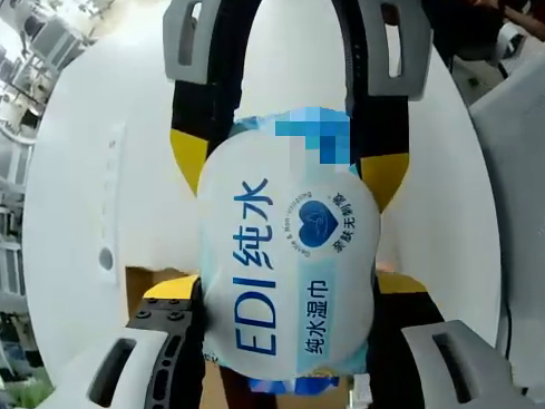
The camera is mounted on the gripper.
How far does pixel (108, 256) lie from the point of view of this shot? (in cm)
32.7 centimetres

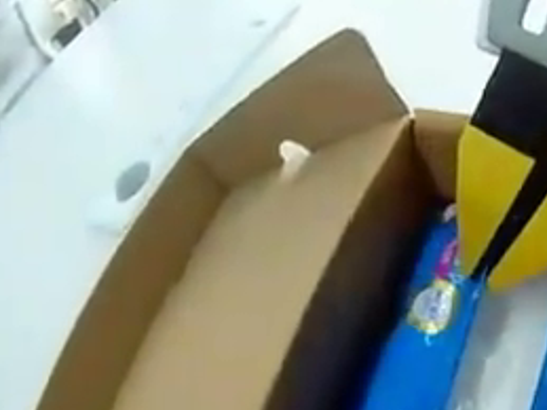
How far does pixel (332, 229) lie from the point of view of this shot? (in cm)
13.5 centimetres

